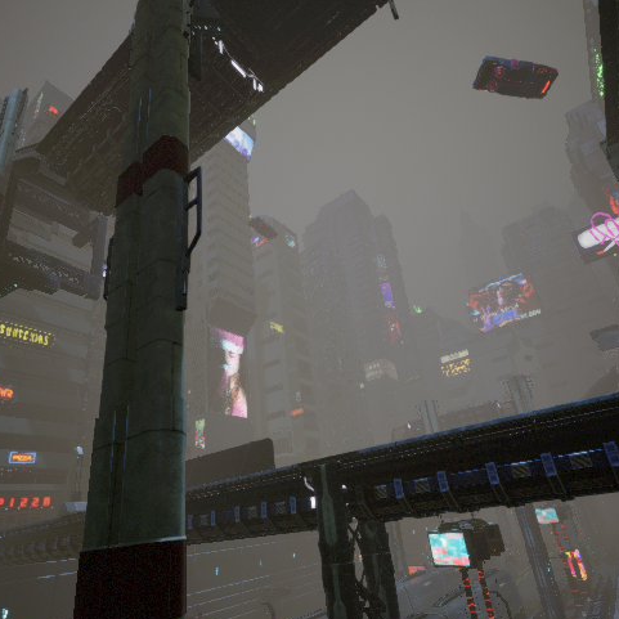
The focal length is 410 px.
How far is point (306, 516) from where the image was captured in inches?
533

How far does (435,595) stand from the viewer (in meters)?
37.2

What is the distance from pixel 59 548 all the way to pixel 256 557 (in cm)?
2649

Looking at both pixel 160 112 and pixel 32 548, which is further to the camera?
pixel 32 548

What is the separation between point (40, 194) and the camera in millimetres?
28434

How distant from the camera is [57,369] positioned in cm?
4304

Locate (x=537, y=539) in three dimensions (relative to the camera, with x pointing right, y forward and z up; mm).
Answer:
(19197, 32703, -19527)

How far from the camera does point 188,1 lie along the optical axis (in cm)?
1341

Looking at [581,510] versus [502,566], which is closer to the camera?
[502,566]

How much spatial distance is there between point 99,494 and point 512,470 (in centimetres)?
948

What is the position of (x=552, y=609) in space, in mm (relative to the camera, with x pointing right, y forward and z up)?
(19352, 30305, -23940)

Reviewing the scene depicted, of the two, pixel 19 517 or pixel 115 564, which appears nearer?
pixel 115 564

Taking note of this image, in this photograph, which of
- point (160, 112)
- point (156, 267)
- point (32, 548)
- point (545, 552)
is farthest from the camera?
point (545, 552)

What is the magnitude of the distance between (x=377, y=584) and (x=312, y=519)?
2963 mm

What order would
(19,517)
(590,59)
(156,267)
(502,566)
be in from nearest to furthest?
(156,267), (19,517), (502,566), (590,59)

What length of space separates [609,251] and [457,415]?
37.8 m

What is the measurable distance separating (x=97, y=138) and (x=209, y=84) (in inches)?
280

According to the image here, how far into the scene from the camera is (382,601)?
1305 centimetres

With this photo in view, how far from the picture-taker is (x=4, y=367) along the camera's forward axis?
39255 millimetres

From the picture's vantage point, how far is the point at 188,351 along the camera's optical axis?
65.1 m

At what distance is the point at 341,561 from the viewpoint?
462 inches

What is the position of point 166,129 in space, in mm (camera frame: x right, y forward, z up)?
(-3505, 10649, 4339)

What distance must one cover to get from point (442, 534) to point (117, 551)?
1626cm
